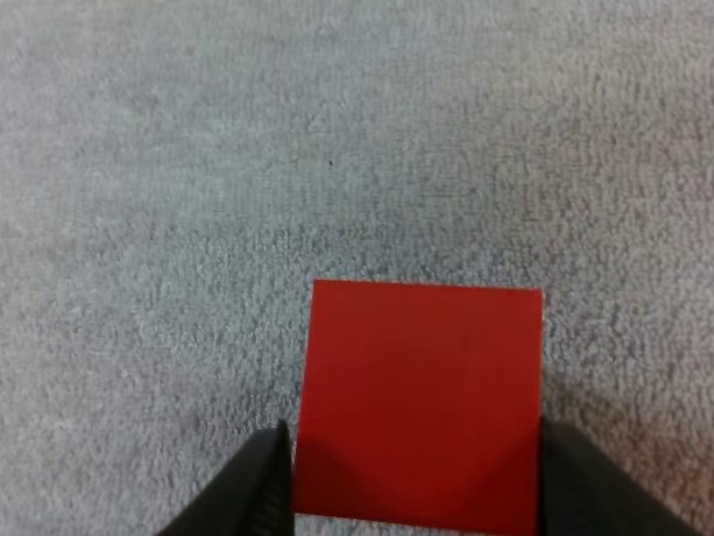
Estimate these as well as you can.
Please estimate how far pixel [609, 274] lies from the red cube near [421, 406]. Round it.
10 centimetres.

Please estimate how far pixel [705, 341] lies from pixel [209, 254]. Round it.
15 centimetres.

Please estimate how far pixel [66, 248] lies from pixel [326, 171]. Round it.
9 centimetres.

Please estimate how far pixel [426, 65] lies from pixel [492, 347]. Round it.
13 centimetres.

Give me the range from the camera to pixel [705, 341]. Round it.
18 centimetres.

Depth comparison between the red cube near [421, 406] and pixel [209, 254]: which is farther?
Pixel [209, 254].

